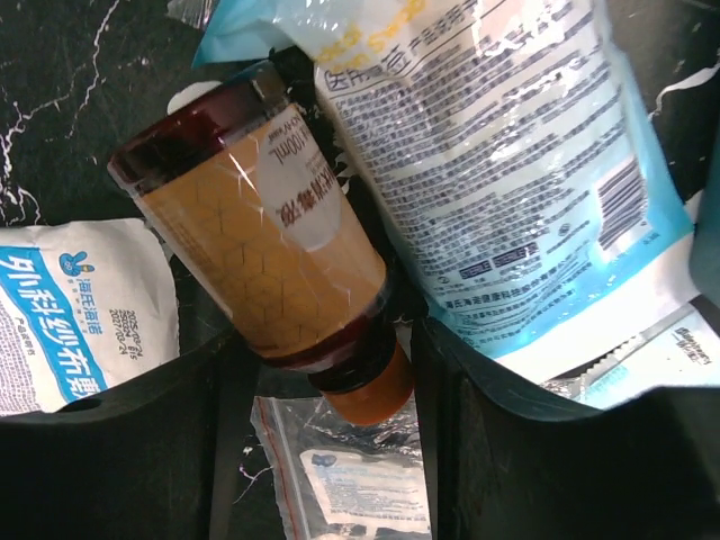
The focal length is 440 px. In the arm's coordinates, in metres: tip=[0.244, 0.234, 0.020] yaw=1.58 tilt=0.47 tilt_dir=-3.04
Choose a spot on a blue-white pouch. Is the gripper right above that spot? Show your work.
Blue-white pouch: at (491, 118)
Where the gripper would land: (336, 324)
Offset right in the image ≈ 0.038 m
Offset up in the image ≈ 0.069 m
Image right, in the arm's axes = (cos(yaw), sin(yaw)) = (cos(1.58), sin(1.58)) = (-0.009, 1.000)
Image up, in the arm's axes = (-sin(yaw), cos(yaw)) = (-1.000, -0.009)
Move = offset right × image right + offset up × image up = 0.038 × (-0.009, 1.000) + 0.069 × (-1.000, -0.009) = (-0.069, 0.037) m
Target = tip + move = (0.244, 0.234) + (-0.069, 0.037) = (0.175, 0.271) m
Length of the move = √((-0.069)² + 0.037²) = 0.078 m
Lined up (within 0.02 m)? 0.078 ≥ 0.02, so no
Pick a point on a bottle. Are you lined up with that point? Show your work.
Bottle: at (228, 177)
Where the gripper would land: (336, 324)
Offset right in the image ≈ -0.019 m
Offset up in the image ≈ 0.057 m
Image right, in the arm's axes = (cos(yaw), sin(yaw)) = (cos(1.58), sin(1.58)) = (-0.009, 1.000)
Image up, in the arm's axes = (-sin(yaw), cos(yaw)) = (-1.000, -0.009)
Move = offset right × image right + offset up × image up = -0.019 × (-0.009, 1.000) + 0.057 × (-1.000, -0.009) = (-0.057, -0.020) m
Target = tip + move = (0.244, 0.234) + (-0.057, -0.020) = (0.187, 0.214) m
Length of the move = √((-0.057)² + (-0.020)²) = 0.060 m
Lined up (within 0.02 m)? 0.060 ≥ 0.02, so no
